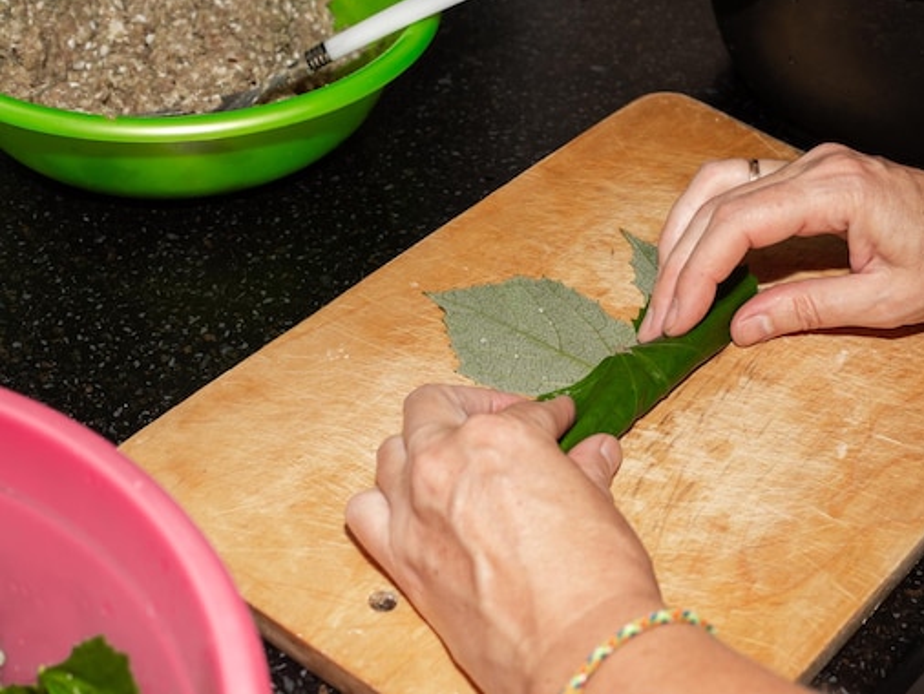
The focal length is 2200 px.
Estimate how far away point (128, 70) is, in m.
1.001
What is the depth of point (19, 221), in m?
1.000
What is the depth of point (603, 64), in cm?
113.1
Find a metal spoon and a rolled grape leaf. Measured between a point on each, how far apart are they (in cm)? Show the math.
Metal spoon: at (389, 21), depth: about 97.5 cm
Rolled grape leaf: at (651, 369), depth: about 89.4 cm
Difference in the image plane: about 19.0 cm
Depth difference = 97.5 - 89.4 = 8.1 cm
Total distance = sqrt(difference in the image plane^2 + depth difference^2) = sqrt(19.0^2 + 8.1^2) = 20.7 cm
